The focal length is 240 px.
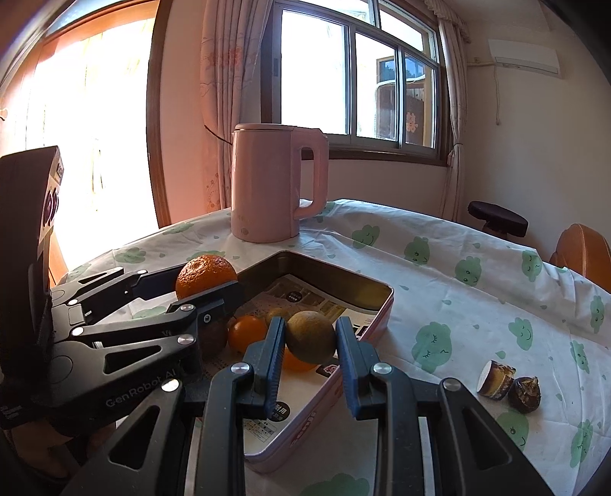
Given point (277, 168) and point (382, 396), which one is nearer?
point (382, 396)

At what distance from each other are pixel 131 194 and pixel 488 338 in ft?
4.068

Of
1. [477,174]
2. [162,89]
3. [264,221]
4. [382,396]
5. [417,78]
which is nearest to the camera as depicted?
[382,396]

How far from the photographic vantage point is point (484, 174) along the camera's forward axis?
1.716 meters

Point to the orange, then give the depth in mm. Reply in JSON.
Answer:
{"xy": [206, 275], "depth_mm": 143}

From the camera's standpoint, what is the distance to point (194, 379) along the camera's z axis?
80 mm

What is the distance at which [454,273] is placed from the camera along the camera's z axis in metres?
0.311

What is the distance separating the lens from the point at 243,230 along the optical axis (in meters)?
0.417

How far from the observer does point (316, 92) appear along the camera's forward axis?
3.647ft

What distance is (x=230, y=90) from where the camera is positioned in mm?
732

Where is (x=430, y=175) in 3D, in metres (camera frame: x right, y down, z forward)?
(1.085, -0.773, 1.763)

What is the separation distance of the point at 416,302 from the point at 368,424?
0.169 metres

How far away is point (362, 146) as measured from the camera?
54.44 inches

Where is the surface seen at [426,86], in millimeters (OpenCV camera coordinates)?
(1105, -1646, 1515)

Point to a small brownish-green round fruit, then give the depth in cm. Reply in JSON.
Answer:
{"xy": [311, 336], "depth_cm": 10.9}

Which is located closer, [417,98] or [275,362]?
[275,362]

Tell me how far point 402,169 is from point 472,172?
1001mm

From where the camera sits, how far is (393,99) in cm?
140.6

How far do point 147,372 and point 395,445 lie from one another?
0.083 meters

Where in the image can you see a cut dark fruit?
(527,393)
